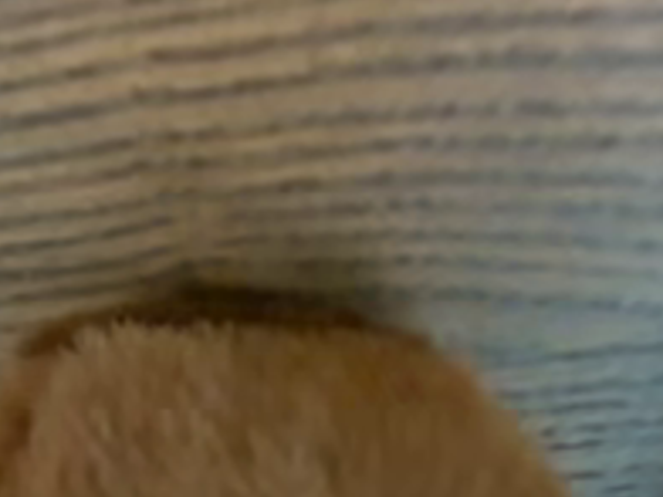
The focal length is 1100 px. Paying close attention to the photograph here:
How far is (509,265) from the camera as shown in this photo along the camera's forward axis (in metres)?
0.116

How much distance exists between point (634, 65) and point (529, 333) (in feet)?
0.091

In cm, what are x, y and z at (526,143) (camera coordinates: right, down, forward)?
(1.8, -1.0, 11.3)

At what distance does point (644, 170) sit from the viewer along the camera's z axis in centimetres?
11.5

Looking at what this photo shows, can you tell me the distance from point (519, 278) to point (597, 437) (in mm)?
20

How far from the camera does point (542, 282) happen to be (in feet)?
0.385

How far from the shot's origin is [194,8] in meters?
0.105

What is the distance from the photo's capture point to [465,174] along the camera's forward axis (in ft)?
0.372

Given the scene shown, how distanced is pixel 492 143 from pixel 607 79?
1.2 centimetres

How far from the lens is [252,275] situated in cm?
11.3

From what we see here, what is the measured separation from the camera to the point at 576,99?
11.3 centimetres

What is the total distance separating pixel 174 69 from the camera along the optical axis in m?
0.107

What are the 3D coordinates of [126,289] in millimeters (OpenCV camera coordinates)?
(-21, 4, 112)

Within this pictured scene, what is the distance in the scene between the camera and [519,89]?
0.367 feet

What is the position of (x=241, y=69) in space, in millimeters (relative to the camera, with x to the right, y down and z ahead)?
(-9, -17, 108)
